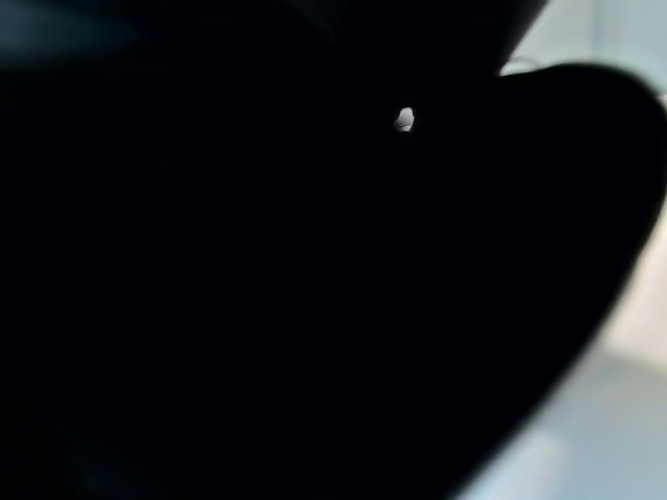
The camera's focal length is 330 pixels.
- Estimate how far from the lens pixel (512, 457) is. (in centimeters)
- approximately 23.4 cm
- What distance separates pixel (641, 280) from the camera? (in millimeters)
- approximately 173 mm
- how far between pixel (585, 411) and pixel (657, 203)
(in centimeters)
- approximately 14.2 cm
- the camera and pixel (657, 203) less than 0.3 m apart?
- yes
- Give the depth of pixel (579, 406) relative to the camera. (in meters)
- approximately 0.229 m
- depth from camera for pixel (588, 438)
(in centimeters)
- approximately 21.2 cm
